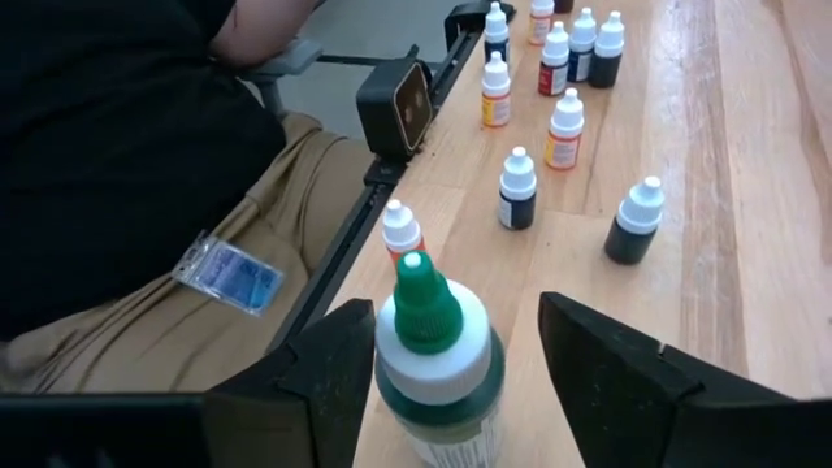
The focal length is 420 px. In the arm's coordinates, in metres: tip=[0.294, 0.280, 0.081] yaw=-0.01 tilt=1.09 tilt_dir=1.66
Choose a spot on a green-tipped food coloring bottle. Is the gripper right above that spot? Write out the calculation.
Green-tipped food coloring bottle: at (436, 358)
Going straight down, the gripper lands at: (458, 307)
Error right in the picture ≈ -0.005 m
Error up in the picture ≈ -0.018 m
Picture right, in the arm's axes = (cos(yaw), sin(yaw)) = (cos(-0.01), sin(-0.01)) = (1.000, -0.010)
Picture up, in the arm's axes = (-sin(yaw), cos(yaw)) = (0.010, 1.000)
Move = error right * picture right + error up * picture up = -0.005 * (1.000, -0.010) + (-0.018) * (0.010, 1.000) = (-0.005, -0.018) m
Goal = tip + move = (0.294, 0.280) + (-0.005, -0.018) = (0.289, 0.262) m
Distance to move = sqrt((-0.005)^2 + (-0.018)^2) = 0.019 m
Lined up (within 0.02 m)? 0.019 < 0.02, so yes
